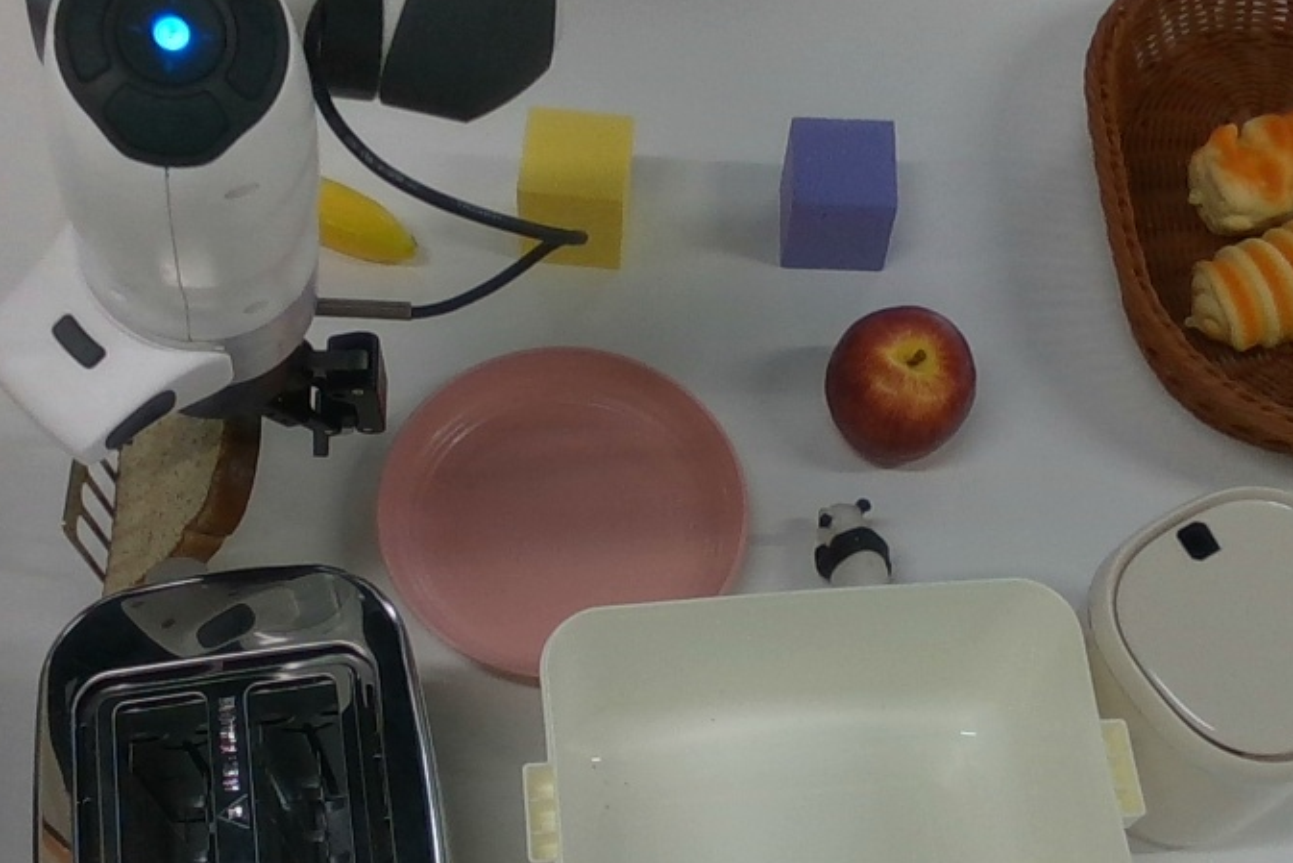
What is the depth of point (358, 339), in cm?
75.8
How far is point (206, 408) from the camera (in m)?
0.711
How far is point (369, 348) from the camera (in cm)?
76.1
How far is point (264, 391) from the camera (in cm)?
71.3
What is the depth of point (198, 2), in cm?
51.4
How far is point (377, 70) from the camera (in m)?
0.602
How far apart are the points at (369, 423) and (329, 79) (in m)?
0.218
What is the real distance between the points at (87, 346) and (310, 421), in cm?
16.3
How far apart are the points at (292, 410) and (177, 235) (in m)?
0.233
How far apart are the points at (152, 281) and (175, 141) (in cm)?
7.6
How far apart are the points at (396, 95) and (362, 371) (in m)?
0.163
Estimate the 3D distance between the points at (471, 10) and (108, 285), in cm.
16.2
